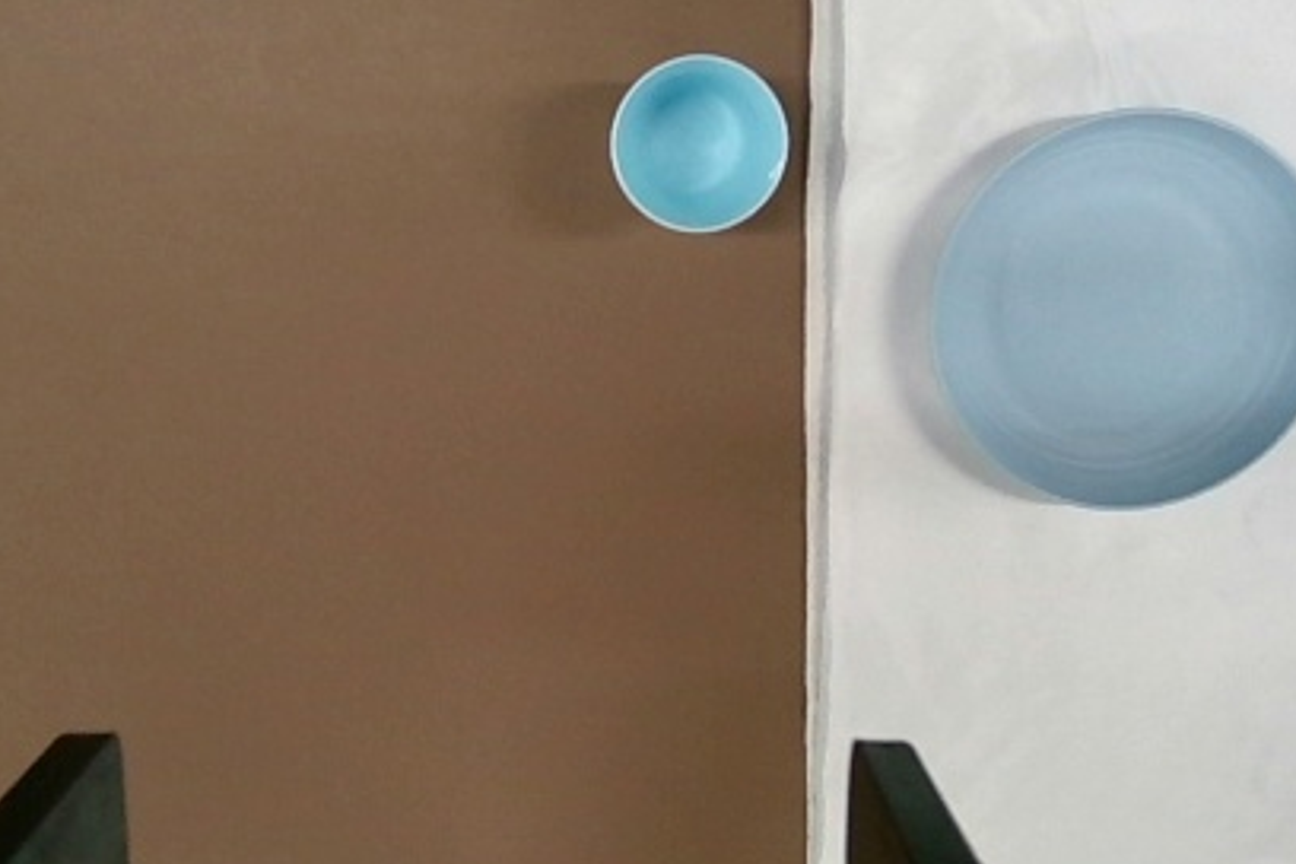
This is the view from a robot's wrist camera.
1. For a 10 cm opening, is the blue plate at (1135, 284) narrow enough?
Nope.
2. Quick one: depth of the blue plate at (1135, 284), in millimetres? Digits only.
610
